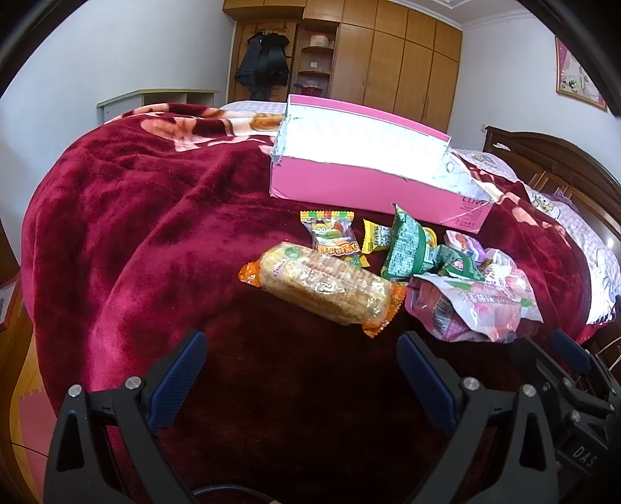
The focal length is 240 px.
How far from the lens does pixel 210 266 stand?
16.5cm

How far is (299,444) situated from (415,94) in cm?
330.9

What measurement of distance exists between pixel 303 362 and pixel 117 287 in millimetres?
144

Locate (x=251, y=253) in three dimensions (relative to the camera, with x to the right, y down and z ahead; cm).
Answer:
(-3.9, -0.9, 19.0)

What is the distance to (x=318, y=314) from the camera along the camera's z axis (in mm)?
147

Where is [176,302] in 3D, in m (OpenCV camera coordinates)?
(-0.079, 0.024, 0.136)

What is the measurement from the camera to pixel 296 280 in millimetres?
148

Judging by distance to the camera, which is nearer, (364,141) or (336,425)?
(336,425)

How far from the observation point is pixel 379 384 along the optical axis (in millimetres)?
116

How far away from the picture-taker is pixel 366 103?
2.306m

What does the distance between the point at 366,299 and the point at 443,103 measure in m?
3.388

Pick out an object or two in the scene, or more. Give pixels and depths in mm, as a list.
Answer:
- yellow packet (375, 240): 214 mm
- small candy packet (330, 237): 199 mm
- red blanket (136, 217): 182 mm
- bread pack (324, 289): 145 mm

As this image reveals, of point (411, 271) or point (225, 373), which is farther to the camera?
point (411, 271)

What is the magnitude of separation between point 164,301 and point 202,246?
6.2cm

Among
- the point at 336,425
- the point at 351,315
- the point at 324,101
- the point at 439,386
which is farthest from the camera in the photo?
the point at 324,101

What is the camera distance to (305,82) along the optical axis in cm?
251.7

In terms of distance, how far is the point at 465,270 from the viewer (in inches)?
6.24

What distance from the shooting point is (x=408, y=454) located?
3.41 inches
